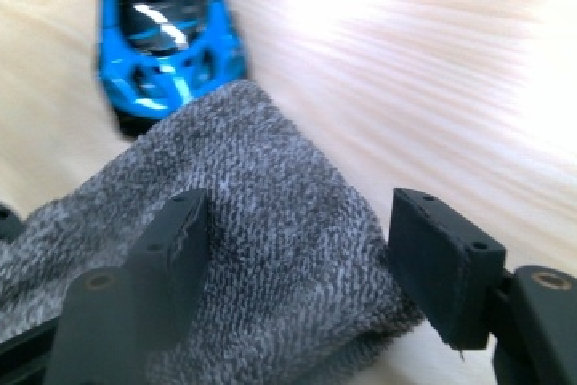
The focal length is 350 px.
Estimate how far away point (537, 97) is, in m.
0.155
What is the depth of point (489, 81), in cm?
16.1
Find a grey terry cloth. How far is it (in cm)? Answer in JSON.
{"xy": [305, 308], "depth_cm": 8.4}
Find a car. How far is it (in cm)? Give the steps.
Pixel: (170, 53)
Edge pixels: (98, 68), (246, 68)
Size in the image = 246 - 98 = 148 px
Real size ≈ 6.4 cm
Distance from the camera = focal length × real size / size in the image = 350 × 6.4 / 148 = 15.1 cm
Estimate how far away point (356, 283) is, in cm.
8.4
